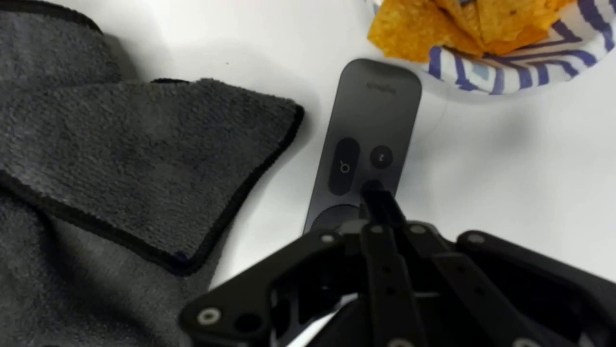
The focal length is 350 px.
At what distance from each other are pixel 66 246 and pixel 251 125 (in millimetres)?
98

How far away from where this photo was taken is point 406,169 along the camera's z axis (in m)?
0.205

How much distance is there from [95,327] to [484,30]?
0.232m

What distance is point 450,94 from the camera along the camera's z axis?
201 mm

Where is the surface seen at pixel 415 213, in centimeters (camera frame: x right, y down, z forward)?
(6.2, 2.3, 20.9)

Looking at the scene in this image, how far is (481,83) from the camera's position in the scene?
0.544ft

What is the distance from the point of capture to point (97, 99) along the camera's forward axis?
0.472ft

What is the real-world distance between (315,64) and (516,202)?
14.4cm

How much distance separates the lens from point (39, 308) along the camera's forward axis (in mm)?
139

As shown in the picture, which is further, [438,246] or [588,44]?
[588,44]

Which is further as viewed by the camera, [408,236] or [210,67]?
[210,67]

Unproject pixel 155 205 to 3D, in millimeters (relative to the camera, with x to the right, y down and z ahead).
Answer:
(-72, 14, 163)

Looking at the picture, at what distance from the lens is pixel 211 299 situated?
3.59 inches

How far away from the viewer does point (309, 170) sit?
20.2cm

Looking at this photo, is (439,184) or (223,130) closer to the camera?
(223,130)

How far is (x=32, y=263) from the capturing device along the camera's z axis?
143mm

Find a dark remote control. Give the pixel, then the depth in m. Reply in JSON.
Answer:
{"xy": [375, 111], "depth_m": 0.197}

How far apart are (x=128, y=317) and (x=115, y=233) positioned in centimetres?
4.2
